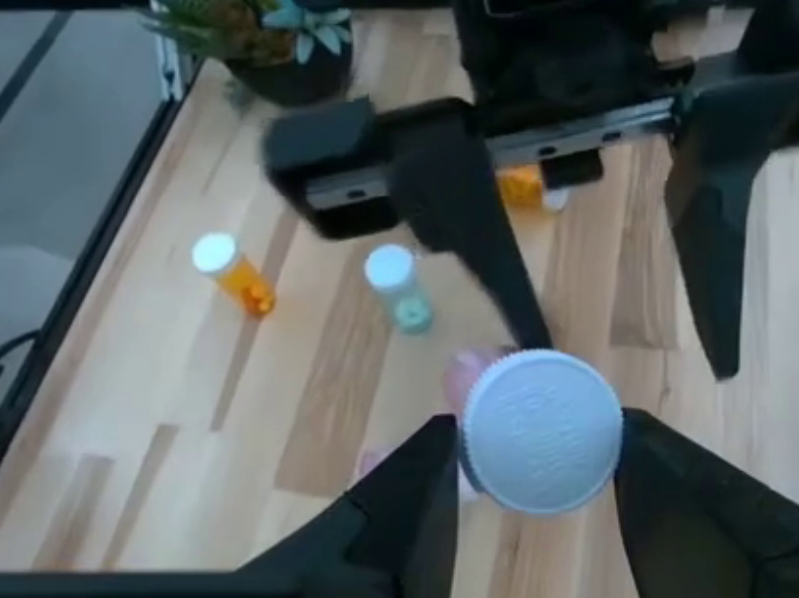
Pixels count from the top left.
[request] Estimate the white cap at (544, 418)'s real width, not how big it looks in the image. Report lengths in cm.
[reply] About 2.4 cm.
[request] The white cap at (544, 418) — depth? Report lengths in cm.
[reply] Its depth is about 9.6 cm.
